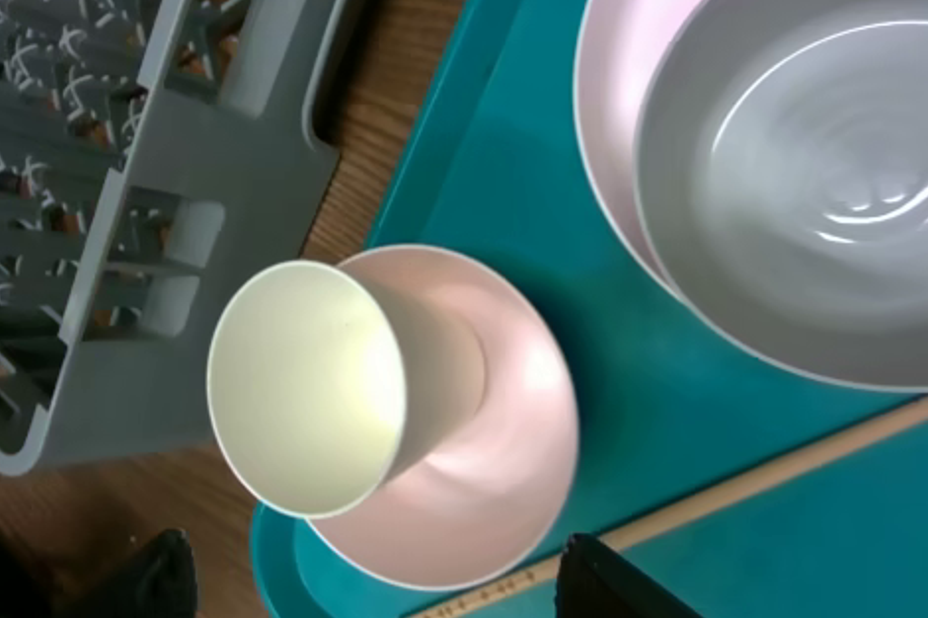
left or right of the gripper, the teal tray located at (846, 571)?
Right
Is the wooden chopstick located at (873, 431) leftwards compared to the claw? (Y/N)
N
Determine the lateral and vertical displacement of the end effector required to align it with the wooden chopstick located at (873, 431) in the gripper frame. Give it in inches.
Right by 5.9 inches, down by 1.4 inches
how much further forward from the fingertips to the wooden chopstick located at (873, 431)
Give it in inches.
3.6 inches
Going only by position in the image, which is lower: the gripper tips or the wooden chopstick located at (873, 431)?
The gripper tips
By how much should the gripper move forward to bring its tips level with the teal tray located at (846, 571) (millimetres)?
80 millimetres
